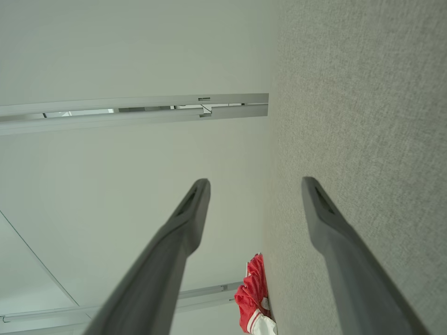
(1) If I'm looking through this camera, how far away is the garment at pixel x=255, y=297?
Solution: 21.5 inches
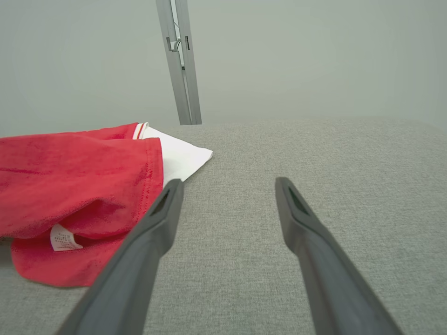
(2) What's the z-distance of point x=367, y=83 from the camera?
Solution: 26.8 inches
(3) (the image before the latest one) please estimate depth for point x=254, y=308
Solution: 20.9 inches
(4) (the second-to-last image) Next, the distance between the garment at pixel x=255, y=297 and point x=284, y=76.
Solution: 19.8 inches
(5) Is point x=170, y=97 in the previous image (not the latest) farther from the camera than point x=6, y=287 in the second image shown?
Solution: yes
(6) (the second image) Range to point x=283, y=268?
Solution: 7.5 inches
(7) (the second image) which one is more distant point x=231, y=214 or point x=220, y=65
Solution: point x=220, y=65
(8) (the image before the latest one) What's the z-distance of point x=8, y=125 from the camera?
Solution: 27.2 inches
